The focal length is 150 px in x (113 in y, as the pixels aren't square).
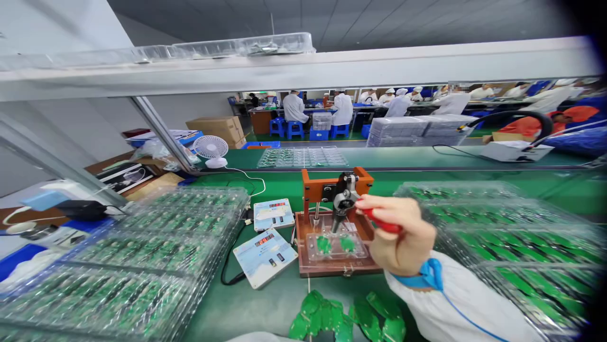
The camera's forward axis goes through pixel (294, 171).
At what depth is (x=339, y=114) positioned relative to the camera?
3188 mm

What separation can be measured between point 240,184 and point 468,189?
39.17 inches

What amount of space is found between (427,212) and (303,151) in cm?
75.6

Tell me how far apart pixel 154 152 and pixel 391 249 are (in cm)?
107.8

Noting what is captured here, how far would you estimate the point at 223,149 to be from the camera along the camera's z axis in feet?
2.604

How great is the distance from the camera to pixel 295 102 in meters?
2.995

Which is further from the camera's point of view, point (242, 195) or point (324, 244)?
point (242, 195)

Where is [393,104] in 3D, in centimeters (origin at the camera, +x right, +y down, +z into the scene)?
(220.0, -197.2, 330.6)

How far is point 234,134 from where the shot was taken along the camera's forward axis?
209.5cm

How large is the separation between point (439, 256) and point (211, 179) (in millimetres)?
943

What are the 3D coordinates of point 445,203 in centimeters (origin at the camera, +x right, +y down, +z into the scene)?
(44.7, 13.0, 44.0)

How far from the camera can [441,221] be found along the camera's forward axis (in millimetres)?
386

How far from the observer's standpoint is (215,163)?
85.7 cm

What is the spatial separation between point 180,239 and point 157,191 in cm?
30.3

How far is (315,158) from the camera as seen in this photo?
895 millimetres

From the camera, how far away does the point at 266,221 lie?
442 mm

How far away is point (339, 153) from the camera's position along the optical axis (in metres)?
0.949

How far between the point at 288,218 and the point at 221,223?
19.0 cm

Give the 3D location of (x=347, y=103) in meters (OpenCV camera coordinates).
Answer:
(1.076, -1.847, 3.054)
